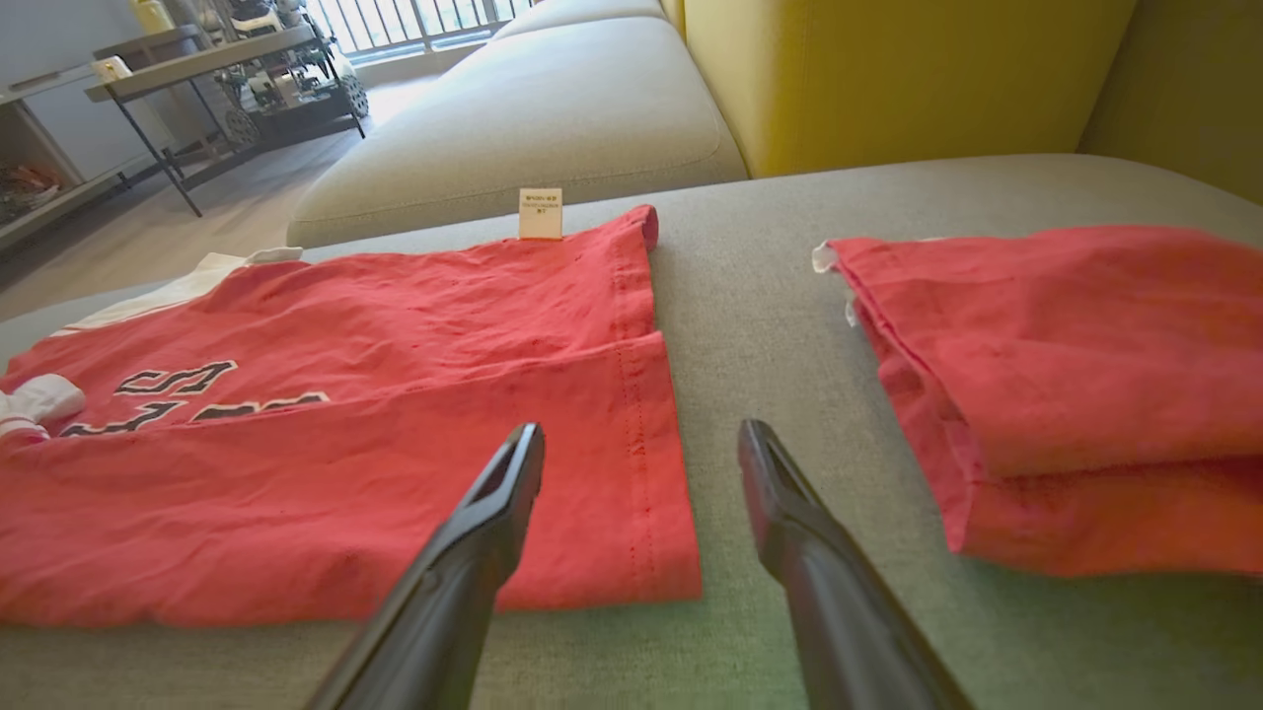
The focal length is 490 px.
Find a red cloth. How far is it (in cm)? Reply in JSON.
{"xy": [1068, 338], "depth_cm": 12.5}
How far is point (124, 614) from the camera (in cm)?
14.2
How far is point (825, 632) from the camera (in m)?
0.066
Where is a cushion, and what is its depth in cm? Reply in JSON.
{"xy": [576, 111], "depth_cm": 61.8}
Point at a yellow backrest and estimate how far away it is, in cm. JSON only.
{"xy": [856, 82], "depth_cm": 43.9}
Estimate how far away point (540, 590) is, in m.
0.134
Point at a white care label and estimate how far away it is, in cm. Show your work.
Position in the image: (541, 200)
Opposite edges: (540, 188), (540, 238)
Span in pixels = 238 - 188 = 50 px
True span ≈ 3.2 cm
Depth = focal length * true span / span in pixels = 490 * 3.2 / 50 = 31.4 cm
